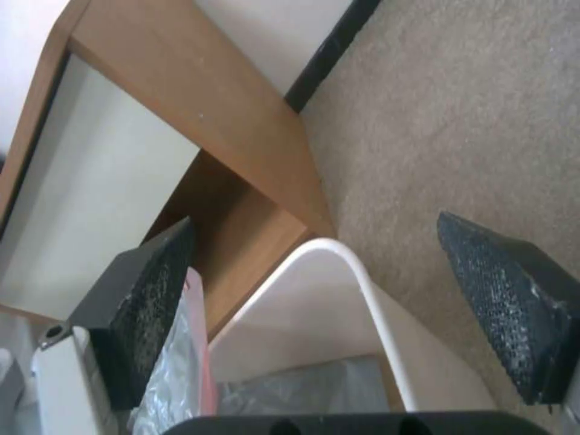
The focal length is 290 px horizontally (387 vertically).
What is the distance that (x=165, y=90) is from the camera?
0.36 m

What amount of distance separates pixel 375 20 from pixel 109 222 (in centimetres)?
61.7

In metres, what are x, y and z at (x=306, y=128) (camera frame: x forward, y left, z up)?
(0.728, -0.040, 0.165)

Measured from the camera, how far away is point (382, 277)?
0.47 m

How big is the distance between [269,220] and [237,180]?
0.18m

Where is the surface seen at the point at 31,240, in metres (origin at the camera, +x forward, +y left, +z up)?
(0.405, 0.360, -0.024)

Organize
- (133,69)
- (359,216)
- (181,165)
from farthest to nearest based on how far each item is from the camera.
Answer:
(359,216) > (181,165) > (133,69)

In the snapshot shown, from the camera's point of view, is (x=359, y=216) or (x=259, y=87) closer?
(x=359, y=216)

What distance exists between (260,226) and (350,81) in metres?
0.32

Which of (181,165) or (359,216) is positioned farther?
(359,216)

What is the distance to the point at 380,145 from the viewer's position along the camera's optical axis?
55.2cm

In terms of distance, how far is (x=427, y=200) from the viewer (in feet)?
1.50

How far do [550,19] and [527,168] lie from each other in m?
0.18

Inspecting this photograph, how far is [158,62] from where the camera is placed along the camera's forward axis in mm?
383

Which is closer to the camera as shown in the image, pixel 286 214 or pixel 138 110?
pixel 138 110

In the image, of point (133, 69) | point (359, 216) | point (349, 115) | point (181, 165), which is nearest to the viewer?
point (133, 69)

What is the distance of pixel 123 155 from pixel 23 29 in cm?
39.1

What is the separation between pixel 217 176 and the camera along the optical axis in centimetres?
77.3

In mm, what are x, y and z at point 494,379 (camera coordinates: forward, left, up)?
(337, -238, -141)

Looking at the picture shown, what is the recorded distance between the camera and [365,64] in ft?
2.11

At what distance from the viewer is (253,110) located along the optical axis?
0.55m

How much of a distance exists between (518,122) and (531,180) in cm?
7.1

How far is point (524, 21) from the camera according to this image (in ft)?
1.41
